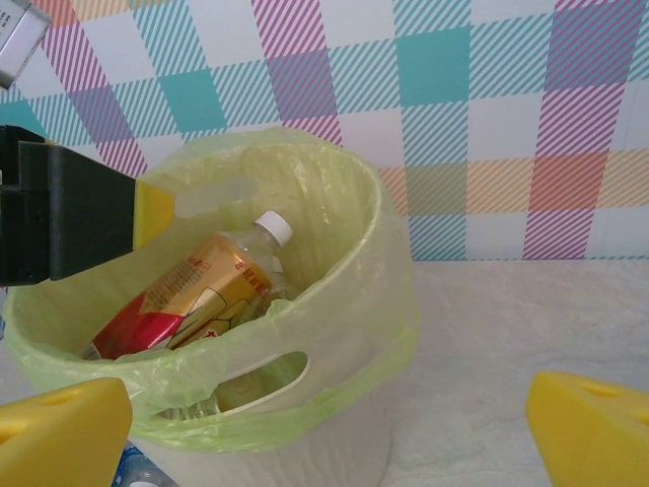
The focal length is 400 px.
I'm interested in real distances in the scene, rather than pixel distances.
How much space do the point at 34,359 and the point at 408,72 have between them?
1.611 feet

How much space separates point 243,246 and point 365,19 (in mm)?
341

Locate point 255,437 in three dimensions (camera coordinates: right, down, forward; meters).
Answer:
(-0.035, 0.104, 0.213)

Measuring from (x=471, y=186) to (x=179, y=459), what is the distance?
0.507 m

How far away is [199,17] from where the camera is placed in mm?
524

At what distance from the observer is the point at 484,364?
1.597ft

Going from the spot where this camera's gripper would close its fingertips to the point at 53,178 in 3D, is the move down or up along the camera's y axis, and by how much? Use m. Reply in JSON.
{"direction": "up", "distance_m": 0.063}

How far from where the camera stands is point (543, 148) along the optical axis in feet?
1.744

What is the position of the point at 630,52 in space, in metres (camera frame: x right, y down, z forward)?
(0.352, -0.218, 0.448)

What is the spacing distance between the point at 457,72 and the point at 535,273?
0.313 meters

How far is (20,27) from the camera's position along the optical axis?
187mm

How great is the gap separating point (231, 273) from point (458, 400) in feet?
1.039

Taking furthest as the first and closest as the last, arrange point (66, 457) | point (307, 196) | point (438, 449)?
1. point (438, 449)
2. point (307, 196)
3. point (66, 457)

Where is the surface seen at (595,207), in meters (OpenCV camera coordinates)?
(0.394, -0.053, 0.564)

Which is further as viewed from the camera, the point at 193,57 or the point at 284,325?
the point at 193,57

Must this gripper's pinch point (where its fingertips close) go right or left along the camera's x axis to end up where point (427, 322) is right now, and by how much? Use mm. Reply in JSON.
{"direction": "right", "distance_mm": 149}

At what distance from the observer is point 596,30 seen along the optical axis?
1.453ft

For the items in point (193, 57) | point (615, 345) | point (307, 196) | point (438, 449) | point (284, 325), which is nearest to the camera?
point (284, 325)

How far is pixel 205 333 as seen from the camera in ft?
0.926

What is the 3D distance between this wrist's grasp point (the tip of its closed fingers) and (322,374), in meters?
0.127

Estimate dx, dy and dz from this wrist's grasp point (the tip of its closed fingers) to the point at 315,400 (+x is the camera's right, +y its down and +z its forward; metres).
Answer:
(-0.004, 0.050, 0.125)

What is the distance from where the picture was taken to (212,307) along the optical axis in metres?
0.289

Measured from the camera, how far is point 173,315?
11.01 inches

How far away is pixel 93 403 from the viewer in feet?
0.263

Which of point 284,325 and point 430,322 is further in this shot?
point 430,322

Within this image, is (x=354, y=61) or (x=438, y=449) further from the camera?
(x=354, y=61)

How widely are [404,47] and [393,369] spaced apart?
416mm
